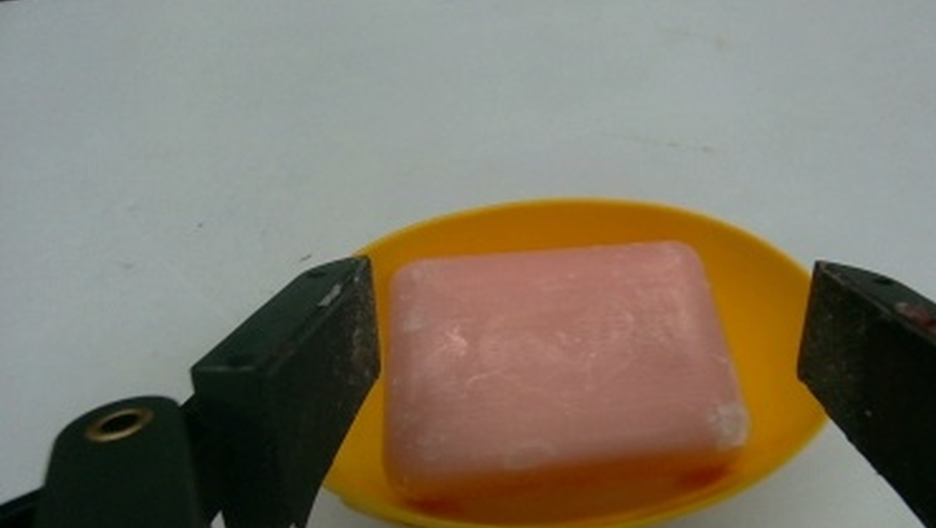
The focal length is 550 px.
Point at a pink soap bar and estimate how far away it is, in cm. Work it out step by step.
Location: (563, 390)
Edges: (386, 392), (731, 366)
Span in the image = sqrt((731 - 386)^2 + (392 - 366)^2) = 346 px
Real span: about 7.3 cm
Distance = focal length * real span / span in the image = 550 * 7.3 / 346 = 11.6 cm
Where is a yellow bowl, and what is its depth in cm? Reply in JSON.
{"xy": [760, 281], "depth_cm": 13.5}
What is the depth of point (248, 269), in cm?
19.0
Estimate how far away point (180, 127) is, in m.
0.22
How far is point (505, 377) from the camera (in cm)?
11.4
